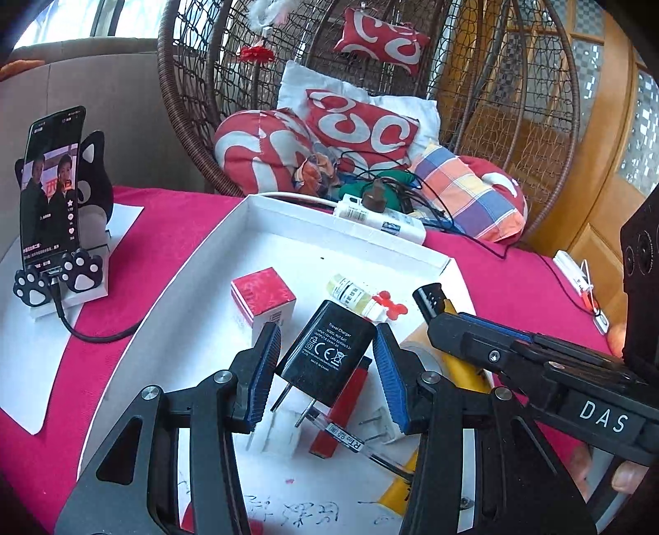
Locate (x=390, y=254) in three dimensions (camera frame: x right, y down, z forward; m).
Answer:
(0.074, -0.016, 0.282)

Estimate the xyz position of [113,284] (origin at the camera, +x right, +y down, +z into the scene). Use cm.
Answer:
(-19.4, 1.5, 17.1)

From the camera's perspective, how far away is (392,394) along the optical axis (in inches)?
3.17

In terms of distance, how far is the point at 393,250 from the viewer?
279 millimetres

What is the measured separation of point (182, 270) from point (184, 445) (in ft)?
0.393

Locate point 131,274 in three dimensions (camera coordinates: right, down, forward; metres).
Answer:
(-0.182, 0.005, 0.186)

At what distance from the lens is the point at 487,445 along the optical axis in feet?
0.163

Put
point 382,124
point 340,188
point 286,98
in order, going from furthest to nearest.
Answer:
point 382,124, point 286,98, point 340,188

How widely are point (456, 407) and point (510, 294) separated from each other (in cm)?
36.9

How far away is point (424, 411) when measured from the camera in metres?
0.064

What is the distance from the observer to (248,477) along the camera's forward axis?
106 millimetres

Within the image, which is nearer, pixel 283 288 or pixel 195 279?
pixel 283 288

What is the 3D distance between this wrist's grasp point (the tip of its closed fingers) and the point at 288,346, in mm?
66

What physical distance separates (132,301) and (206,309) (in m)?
0.070

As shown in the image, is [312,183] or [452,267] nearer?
[452,267]

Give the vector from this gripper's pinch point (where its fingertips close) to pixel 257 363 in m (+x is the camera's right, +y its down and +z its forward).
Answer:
(-0.024, -0.001, -0.046)

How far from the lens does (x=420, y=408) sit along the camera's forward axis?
65mm

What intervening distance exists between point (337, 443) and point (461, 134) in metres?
0.932

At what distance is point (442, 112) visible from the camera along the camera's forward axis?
749 millimetres

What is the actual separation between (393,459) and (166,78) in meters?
0.485

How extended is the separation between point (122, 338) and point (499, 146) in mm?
951

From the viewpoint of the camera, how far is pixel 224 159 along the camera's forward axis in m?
0.328

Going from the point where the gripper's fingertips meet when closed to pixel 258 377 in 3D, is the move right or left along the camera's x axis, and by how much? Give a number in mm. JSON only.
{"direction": "left", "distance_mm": 23}

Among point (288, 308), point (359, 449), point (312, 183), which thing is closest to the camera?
point (359, 449)

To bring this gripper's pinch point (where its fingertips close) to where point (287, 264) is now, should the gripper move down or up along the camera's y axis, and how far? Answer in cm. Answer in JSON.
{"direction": "up", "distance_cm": 3.9}

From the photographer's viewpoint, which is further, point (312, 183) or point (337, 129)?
point (337, 129)

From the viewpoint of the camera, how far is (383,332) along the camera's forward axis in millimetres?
105
